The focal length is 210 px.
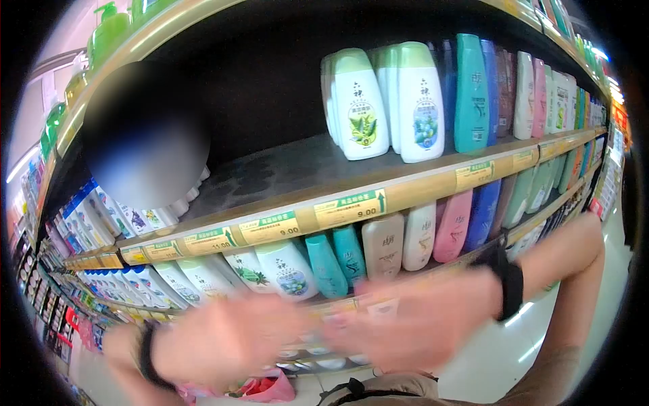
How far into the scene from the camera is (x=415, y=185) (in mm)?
246

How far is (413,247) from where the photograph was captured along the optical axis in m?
0.374

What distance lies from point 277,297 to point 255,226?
289mm

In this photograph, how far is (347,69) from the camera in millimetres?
231

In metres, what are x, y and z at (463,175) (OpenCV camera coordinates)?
(0.199, -0.033, 0.243)

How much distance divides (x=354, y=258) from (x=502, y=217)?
399 mm

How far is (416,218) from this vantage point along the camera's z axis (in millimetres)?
343

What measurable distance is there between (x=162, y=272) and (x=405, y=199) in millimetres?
512

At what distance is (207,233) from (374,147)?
0.886ft

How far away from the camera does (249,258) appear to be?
1.236 ft

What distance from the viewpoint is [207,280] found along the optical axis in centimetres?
35.9

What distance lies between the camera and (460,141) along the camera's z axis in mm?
248

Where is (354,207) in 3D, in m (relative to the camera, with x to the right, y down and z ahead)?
(0.039, 0.011, 0.250)

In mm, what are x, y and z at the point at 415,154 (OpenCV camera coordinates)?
(126, -60, 258)

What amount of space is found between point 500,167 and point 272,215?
36.0cm

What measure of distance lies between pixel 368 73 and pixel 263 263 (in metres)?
0.345

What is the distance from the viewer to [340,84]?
0.798ft

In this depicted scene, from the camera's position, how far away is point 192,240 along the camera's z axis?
256mm
